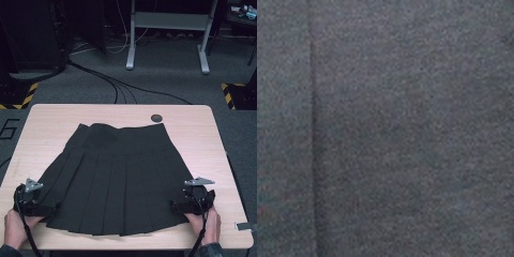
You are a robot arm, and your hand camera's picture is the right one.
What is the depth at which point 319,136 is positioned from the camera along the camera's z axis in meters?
0.11

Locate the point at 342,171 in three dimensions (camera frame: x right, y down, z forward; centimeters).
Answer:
(-1.0, 1.0, 10.3)

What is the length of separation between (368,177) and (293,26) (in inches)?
2.08

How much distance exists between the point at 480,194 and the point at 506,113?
0.02m

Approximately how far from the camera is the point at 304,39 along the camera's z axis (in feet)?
0.42

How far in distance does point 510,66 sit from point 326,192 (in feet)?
0.20

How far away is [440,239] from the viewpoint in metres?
0.10

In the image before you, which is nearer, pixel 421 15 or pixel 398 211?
pixel 398 211

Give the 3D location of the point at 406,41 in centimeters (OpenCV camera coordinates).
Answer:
(0.5, -2.4, 13.3)

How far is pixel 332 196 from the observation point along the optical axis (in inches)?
3.93

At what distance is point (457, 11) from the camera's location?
0.14m

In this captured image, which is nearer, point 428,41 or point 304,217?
point 304,217

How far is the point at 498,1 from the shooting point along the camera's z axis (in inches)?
5.66

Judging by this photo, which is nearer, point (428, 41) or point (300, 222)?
point (300, 222)

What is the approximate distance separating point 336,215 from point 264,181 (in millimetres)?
17

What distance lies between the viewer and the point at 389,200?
0.332 feet

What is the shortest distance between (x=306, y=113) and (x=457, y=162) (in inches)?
1.44

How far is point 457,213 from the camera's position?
4.01 inches

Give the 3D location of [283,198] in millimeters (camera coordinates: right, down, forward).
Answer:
(-22, 15, 98)

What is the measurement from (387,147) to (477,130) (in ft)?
0.07

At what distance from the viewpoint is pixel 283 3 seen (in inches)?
5.38
